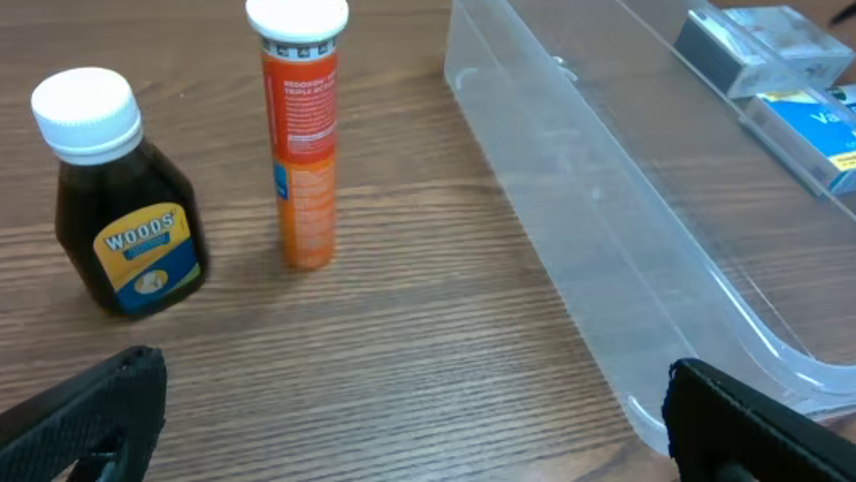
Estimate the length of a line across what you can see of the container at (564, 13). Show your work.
Physical span ~ 16.1 cm
Edges: (533, 247), (821, 93)
Span in pixels = sqrt((821 - 533)**2 + (247 - 93)**2) = 327 px
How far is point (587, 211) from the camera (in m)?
0.24
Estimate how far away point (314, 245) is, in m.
0.25
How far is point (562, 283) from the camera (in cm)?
26.8
